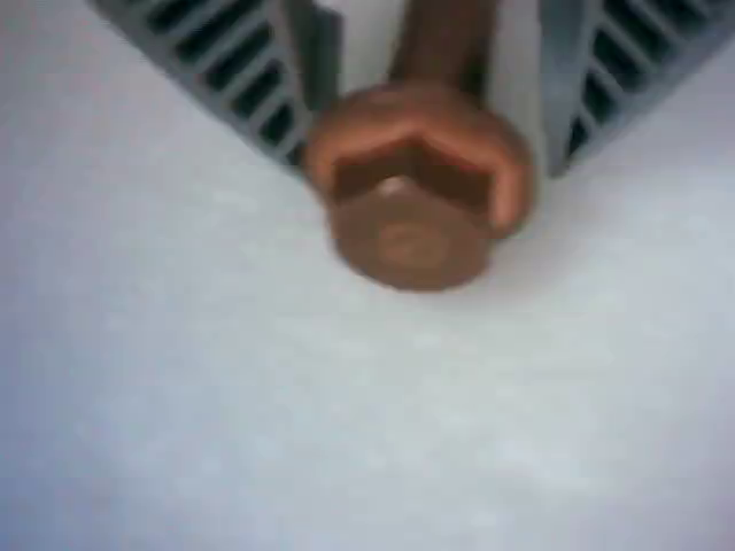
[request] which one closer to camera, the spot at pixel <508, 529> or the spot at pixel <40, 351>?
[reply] The spot at pixel <40, 351>
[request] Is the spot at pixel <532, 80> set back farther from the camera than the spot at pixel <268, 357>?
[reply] No
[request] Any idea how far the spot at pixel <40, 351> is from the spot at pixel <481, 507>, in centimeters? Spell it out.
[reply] Fifteen centimetres
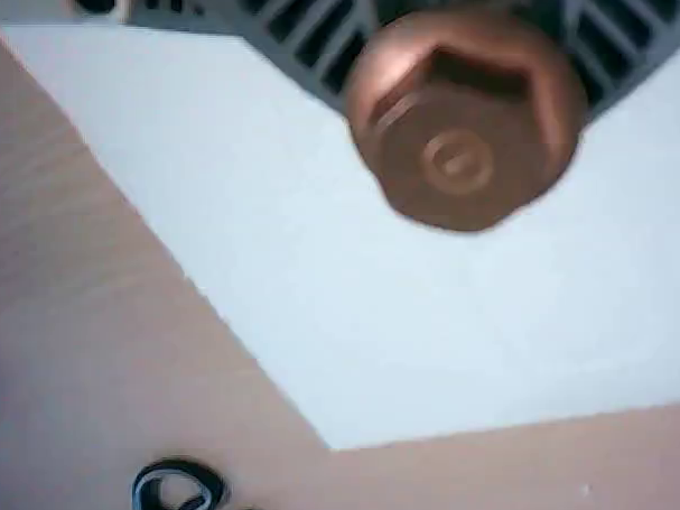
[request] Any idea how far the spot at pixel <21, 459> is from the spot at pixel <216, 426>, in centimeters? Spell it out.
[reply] Eight centimetres
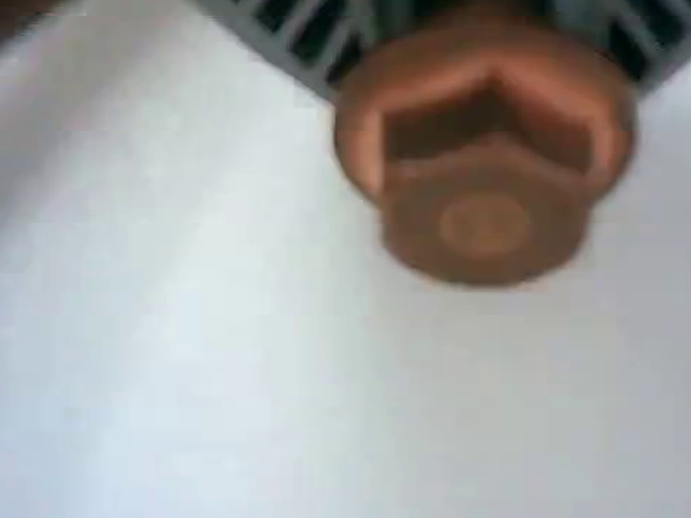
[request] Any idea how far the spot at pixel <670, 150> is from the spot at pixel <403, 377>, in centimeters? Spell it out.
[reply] Eight centimetres
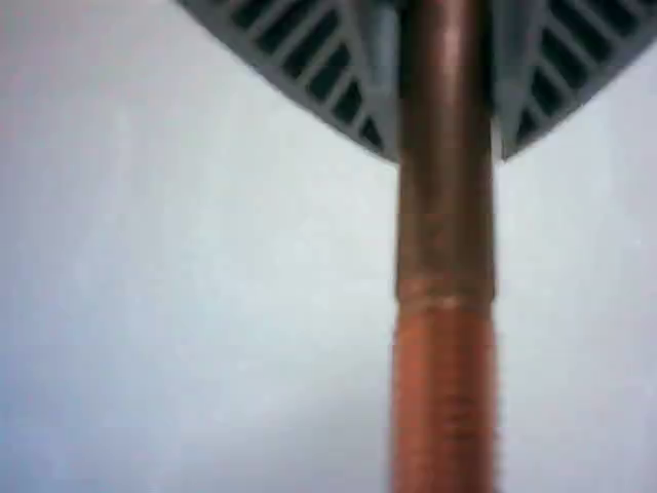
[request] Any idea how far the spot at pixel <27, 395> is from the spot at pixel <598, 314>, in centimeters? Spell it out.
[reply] Twenty-six centimetres
